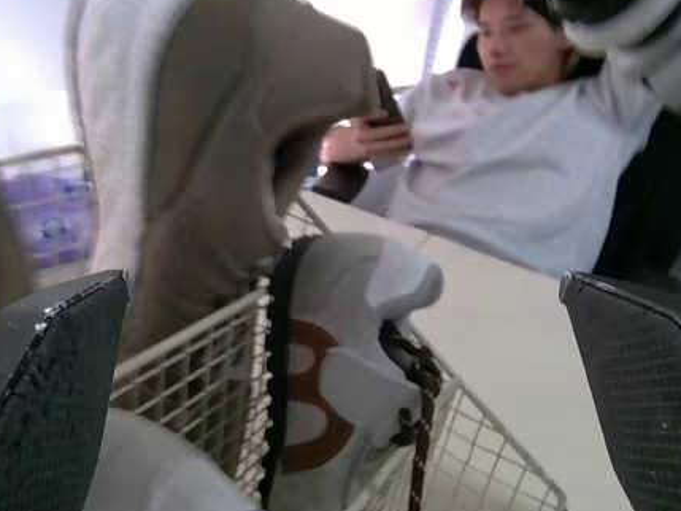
### From the camera, how far is point (83, 289)?
A. 1.7 in B. 3.3 in
B

### camera to point (156, 313) distance pls
A. 4.5 in B. 2.1 in C. 0.9 in D. 9.8 in
D

### Tell me the distance from the viewpoint to point (413, 234).
A. 32.1 in B. 55.7 in C. 18.5 in
A

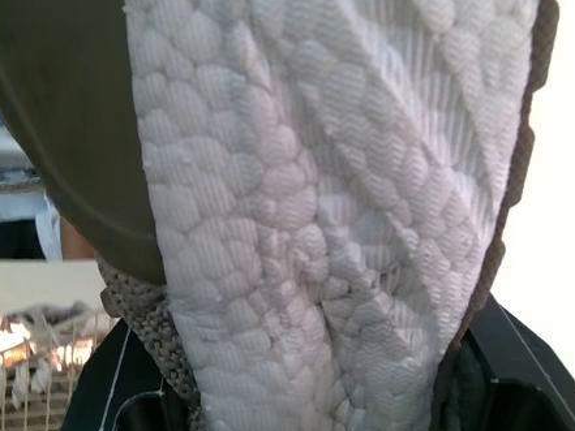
### From the camera, how far is point (146, 237)?
A. 11.4 in B. 5.3 in C. 24.9 in D. 2.4 in
D

### camera to point (348, 425) distance pls
A. 5.5 in B. 3.9 in C. 2.8 in
C

### Tell me the distance from the viewpoint to point (299, 354).
A. 0.6 in B. 1.2 in C. 0.3 in D. 2.5 in
D

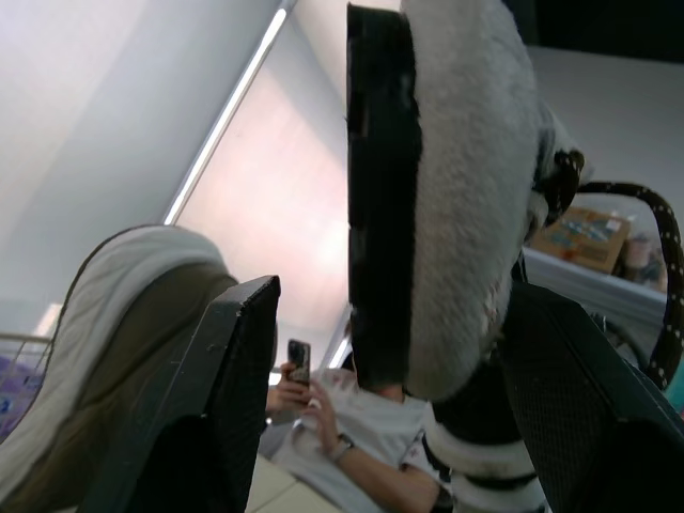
### From the camera, how far is point (275, 43)?
A. 72.2 in B. 43.8 in
B

### camera to point (577, 473) distance pls
A. 1.6 in B. 7.4 in C. 2.6 in D. 4.4 in
C

### Tell me the distance from the viewpoint to point (543, 471).
A. 3.0 in B. 4.8 in C. 7.6 in
A

